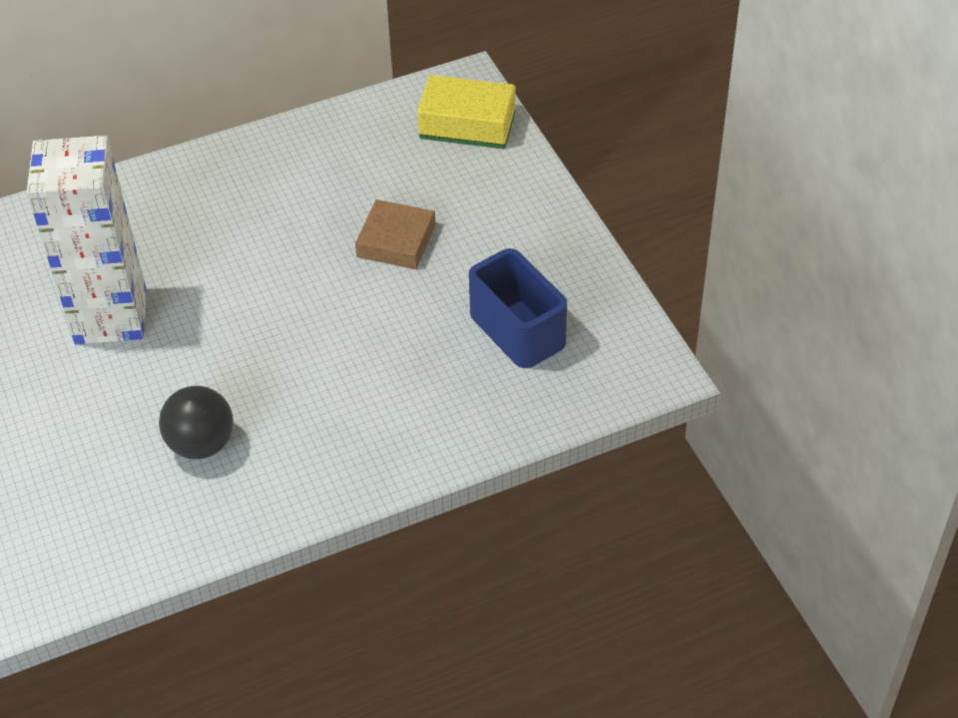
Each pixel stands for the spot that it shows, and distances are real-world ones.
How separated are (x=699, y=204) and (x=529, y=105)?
15.93 inches

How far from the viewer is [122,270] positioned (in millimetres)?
1550

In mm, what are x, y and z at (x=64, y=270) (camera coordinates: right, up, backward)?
(-380, 81, -1544)

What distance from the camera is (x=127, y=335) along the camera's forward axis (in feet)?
5.314

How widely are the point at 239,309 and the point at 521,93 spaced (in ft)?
5.476

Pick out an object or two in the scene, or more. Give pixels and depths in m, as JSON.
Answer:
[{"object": "ball", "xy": [196, 422], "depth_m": 1.485}, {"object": "box", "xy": [88, 238], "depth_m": 1.515}]

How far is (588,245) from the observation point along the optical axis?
5.560ft

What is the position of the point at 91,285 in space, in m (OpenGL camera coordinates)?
(-0.360, 0.068, -1.562)

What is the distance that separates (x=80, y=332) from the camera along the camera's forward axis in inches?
63.41

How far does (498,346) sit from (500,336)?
0.018 m

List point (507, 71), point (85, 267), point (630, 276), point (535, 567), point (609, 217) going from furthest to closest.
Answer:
point (507, 71), point (609, 217), point (535, 567), point (630, 276), point (85, 267)

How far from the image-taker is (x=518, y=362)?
5.219ft

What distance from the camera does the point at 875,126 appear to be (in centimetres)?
181.9

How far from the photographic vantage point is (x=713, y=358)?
8.104 ft

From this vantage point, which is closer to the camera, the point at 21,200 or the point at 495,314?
the point at 495,314

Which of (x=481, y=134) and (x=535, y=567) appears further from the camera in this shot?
(x=535, y=567)

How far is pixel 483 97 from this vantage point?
178.1cm

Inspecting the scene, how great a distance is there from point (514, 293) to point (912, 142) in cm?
46.2
